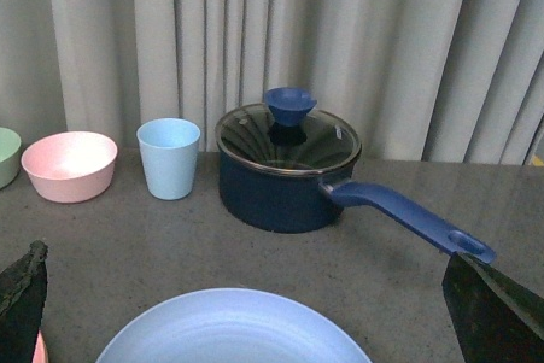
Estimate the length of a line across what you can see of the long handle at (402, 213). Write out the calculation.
Real size ≈ 15.8 cm
Endpoints: (336, 184), (495, 254)
Size in pixels = √((495 - 336)² + (254 - 184)²) = 174 px
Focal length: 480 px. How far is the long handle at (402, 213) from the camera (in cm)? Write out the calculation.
Depth = focal length · real size / size in pixels = 480 · 15.8 / 174 = 43.6 cm
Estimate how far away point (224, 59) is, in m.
0.62
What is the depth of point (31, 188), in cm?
61.2
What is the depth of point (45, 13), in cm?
63.7
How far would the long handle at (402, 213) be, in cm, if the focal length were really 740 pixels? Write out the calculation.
Depth = focal length · real size / size in pixels = 740 · 15.8 / 174 = 67.2 cm
